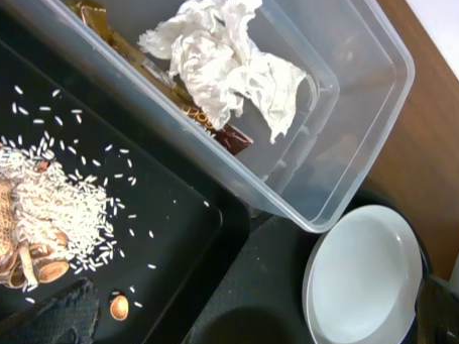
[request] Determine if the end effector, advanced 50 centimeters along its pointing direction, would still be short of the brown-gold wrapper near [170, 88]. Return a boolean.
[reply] False
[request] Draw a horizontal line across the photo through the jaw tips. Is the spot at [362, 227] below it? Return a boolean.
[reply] False.
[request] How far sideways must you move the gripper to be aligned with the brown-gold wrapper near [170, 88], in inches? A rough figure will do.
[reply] Left: 3 inches.
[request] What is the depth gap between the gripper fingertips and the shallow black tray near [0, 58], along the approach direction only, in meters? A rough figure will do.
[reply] 0.17 meters.
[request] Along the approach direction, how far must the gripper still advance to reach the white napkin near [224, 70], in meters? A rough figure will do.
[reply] 0.20 meters.
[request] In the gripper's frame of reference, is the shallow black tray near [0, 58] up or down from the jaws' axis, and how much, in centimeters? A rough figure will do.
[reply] Up: 5 centimeters.
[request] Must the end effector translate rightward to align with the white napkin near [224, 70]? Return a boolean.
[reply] False
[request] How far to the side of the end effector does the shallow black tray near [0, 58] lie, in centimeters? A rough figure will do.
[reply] Left: 18 centimeters.
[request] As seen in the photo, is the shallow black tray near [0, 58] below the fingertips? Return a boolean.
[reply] False.
